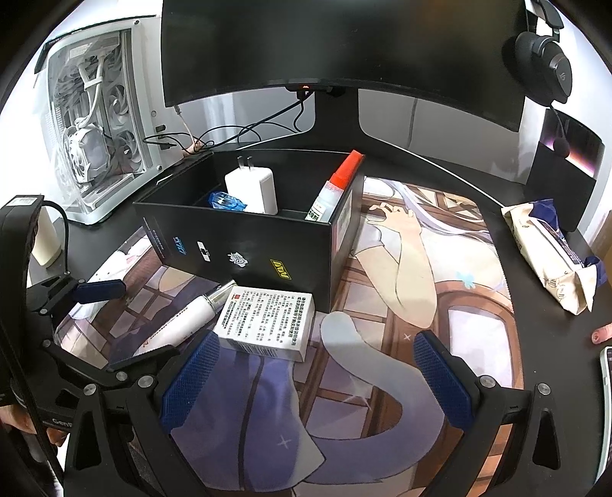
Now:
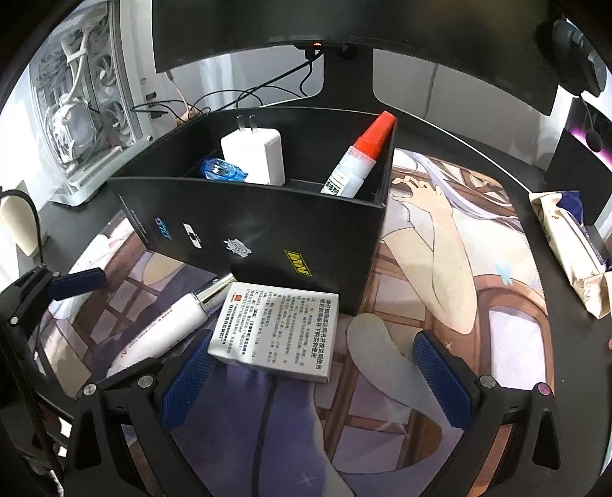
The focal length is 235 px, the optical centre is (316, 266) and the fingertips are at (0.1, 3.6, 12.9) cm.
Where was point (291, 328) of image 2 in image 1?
[275, 317]
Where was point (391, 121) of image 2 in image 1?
[358, 158]
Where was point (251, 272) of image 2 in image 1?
[247, 278]
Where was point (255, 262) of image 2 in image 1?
[250, 271]
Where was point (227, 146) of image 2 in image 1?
[230, 182]
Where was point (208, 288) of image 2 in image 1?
[214, 292]
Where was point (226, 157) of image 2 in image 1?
[229, 190]
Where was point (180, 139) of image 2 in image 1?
[190, 175]
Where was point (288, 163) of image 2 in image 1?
[279, 196]
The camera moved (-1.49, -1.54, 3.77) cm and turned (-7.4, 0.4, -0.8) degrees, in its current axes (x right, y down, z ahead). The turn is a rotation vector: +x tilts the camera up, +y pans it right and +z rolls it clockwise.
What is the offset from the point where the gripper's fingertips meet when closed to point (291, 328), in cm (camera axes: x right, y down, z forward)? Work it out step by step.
Match in image 1: (275, 317)
Lens distortion: small
Without the rotation = (275, 317) rotated by (7.4, -0.4, 0.8) degrees = (274, 285)
Disparity in y = 285 - 328 = -43 px
Pixels from centre = 285 - 266 = 19 px
Depth = (focal length * move down - pixels from centre * move ahead) / disparity = (235 * (-1.54) - 19 * 3.77) / (-43) = (-361.9 - 71.63) / (-43) = -433.53 / (-43) = 10.1 cm
Right of the camera = (x - centre x) * depth / focal length = (291 - 316) * 10.1 / 235 = -1.1 cm
Down from the camera = (y - centre y) * depth / focal length = (328 - 266) * 10.1 / 235 = 2.7 cm
From the fingertips = (right, down, depth) - fingertips = (-1.1, 2.7, 10.1) - (0.1, 3.6, 12.9) = (-1.2, -0.9, -2.8) cm
Between the fingers? maybe
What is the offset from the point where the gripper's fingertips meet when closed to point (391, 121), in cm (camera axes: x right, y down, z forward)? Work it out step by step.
Match in image 1: (358, 158)
Lens distortion: too large to triangulate
Depth: about 13.2 cm
Right of the camera: about 5.0 cm
Down from the camera: about -9.8 cm
From the fingertips = (right, down, depth) - fingertips = (5.0, -9.8, 13.2) - (0.1, 3.6, 12.9) = (4.9, -13.4, 0.3) cm
Between the fingers? no
